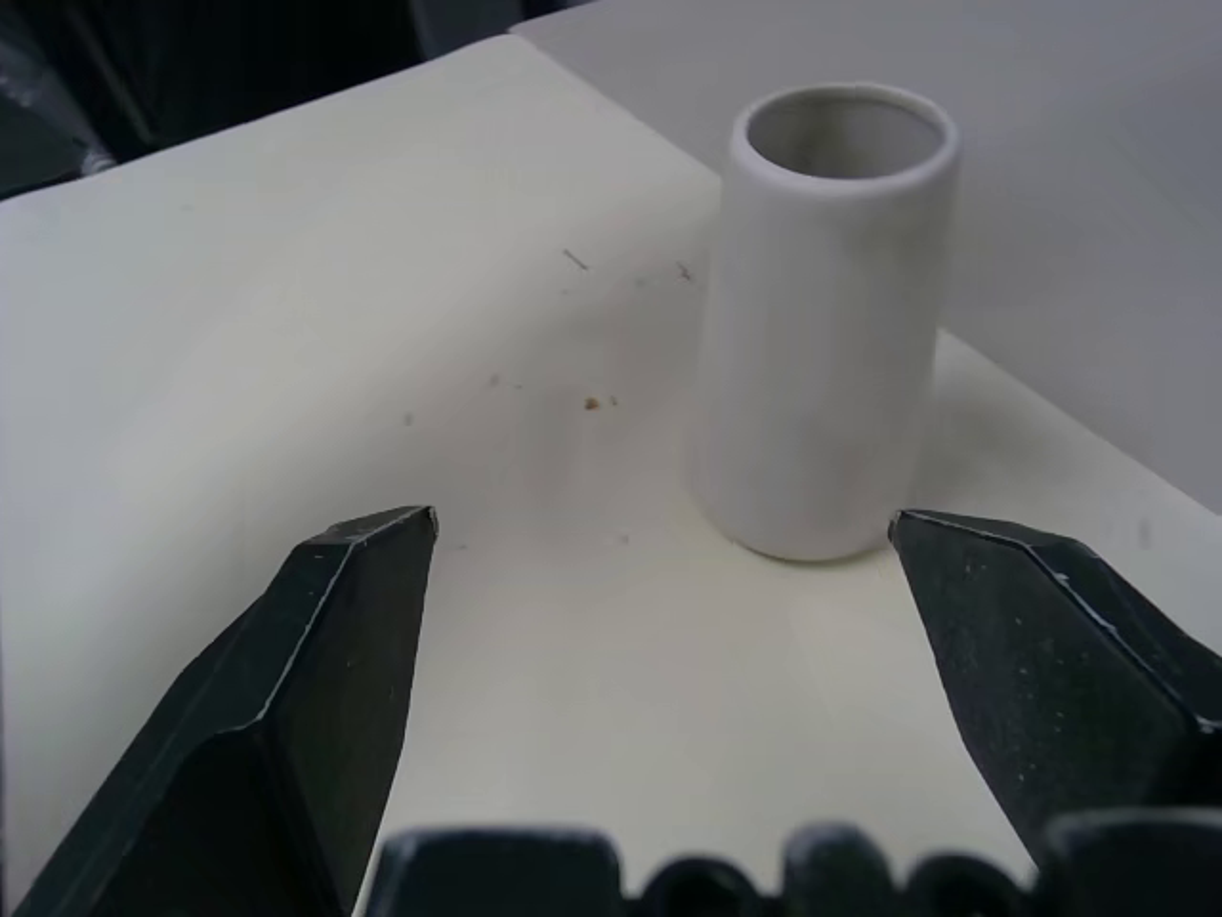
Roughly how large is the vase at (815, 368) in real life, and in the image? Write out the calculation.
Physical size ≈ 15.1 cm
Opposite edges: (790, 558), (853, 85)
Size in pixels = √((853 − 790)² + (558 − 85)²) = 477 px
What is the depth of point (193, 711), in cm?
5.9
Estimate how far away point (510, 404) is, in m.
0.345
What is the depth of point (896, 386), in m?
0.227
